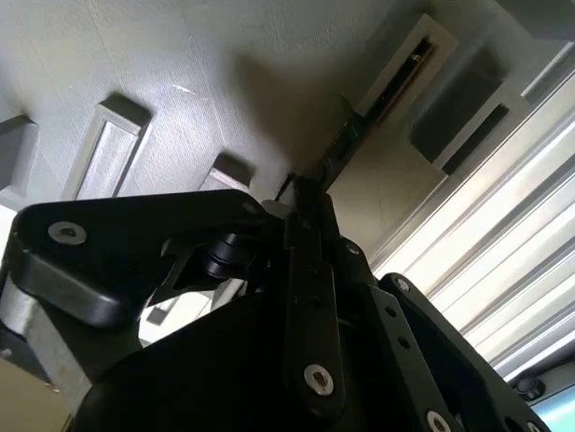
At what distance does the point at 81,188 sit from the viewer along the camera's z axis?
6.03 inches

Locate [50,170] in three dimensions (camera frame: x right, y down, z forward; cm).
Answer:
(-10.1, -1.9, 15.6)

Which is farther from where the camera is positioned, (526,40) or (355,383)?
(526,40)

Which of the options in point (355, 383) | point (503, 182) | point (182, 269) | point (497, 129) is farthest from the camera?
point (503, 182)

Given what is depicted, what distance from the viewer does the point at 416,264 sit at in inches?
7.68

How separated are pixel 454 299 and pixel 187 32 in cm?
18.9

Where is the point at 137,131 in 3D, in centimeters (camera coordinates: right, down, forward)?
(-5.7, -3.2, 14.0)

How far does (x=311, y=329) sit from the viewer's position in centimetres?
7.2

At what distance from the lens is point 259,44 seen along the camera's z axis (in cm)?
13.4

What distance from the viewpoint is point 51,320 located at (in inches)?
2.58

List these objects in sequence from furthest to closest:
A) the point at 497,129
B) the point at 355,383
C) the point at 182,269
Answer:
the point at 497,129, the point at 182,269, the point at 355,383

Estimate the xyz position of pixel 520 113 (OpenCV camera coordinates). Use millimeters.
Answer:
(81, -36, 127)

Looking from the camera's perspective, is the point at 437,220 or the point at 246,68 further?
the point at 437,220

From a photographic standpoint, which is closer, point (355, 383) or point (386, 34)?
point (355, 383)

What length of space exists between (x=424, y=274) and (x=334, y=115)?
105 millimetres

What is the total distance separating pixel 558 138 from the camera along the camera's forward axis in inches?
6.34

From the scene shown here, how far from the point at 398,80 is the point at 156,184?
10.6 centimetres

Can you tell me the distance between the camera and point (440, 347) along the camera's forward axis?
0.300 feet

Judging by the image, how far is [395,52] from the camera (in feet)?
0.39

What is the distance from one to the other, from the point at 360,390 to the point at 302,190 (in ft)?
0.26

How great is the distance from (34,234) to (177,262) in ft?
0.10

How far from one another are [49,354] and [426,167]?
0.479ft

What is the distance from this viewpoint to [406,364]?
0.234ft
